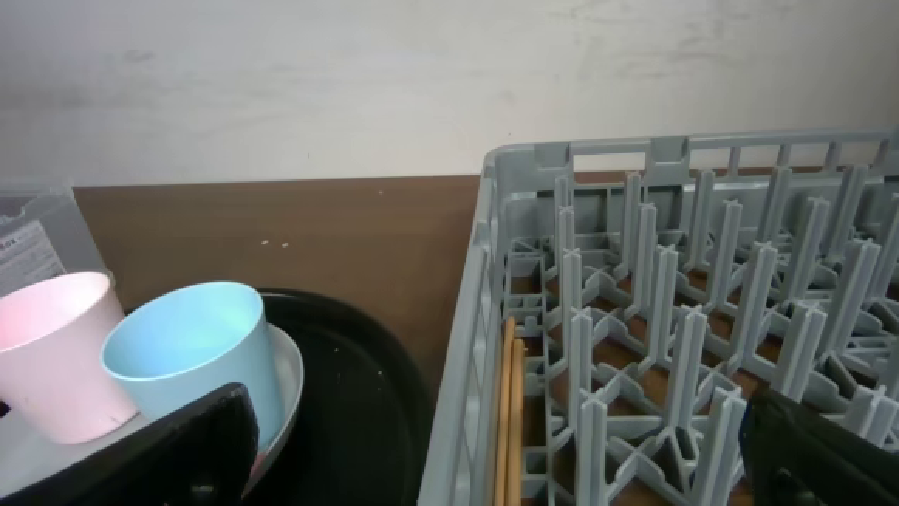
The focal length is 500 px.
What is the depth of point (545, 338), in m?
0.34
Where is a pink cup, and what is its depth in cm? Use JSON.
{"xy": [87, 407], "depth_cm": 28.4}
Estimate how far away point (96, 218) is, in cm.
61.9
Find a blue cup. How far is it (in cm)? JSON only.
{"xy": [188, 345], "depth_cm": 28.4}
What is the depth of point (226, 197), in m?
0.64
